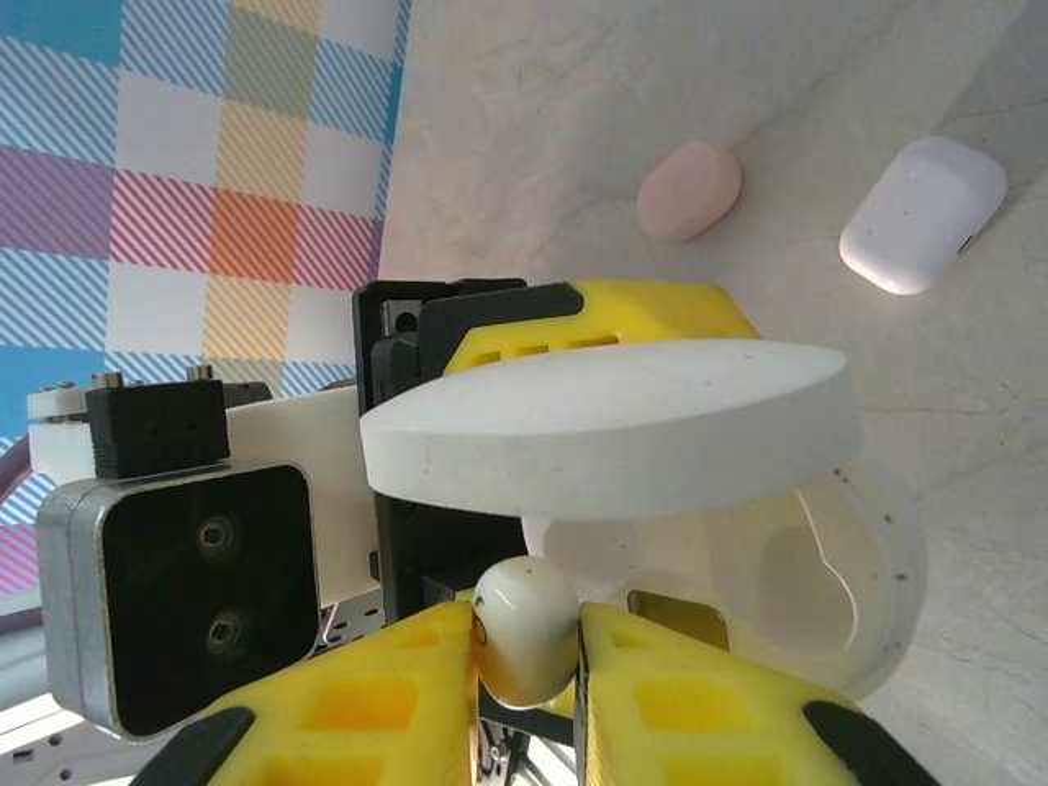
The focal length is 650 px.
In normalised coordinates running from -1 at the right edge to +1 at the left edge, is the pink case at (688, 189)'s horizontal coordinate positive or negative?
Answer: negative
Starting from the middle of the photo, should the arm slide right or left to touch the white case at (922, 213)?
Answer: right
